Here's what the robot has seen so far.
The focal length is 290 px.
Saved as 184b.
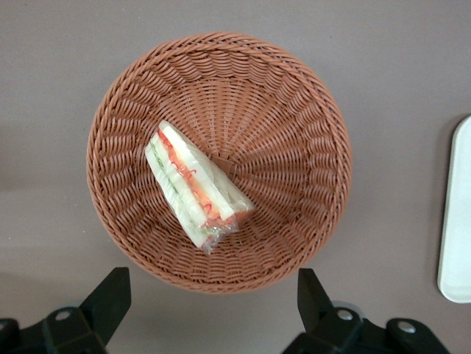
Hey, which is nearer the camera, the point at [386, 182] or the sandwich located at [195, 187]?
The sandwich located at [195, 187].
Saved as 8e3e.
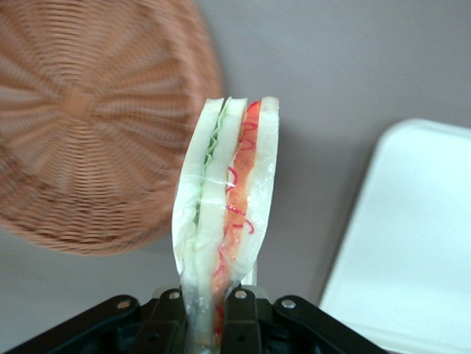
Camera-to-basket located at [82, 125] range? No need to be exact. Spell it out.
Twenty-nine centimetres.
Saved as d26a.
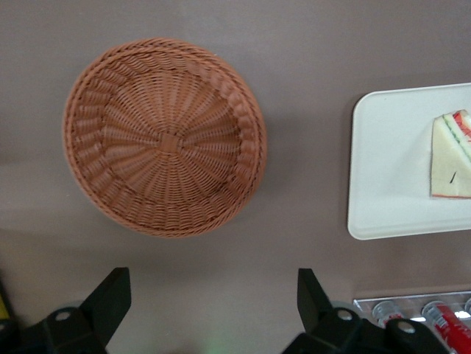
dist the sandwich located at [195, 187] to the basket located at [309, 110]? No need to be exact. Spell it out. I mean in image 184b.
Fifteen centimetres.
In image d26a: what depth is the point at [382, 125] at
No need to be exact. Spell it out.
Forty-seven centimetres.
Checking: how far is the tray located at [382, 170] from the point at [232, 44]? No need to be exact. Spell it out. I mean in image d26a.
Thirty-three centimetres.
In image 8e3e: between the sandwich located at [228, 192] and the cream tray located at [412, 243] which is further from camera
The cream tray.
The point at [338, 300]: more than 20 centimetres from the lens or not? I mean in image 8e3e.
Yes.
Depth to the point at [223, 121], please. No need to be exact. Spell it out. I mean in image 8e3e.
Sixteen centimetres.
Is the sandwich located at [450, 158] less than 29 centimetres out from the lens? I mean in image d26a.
No.
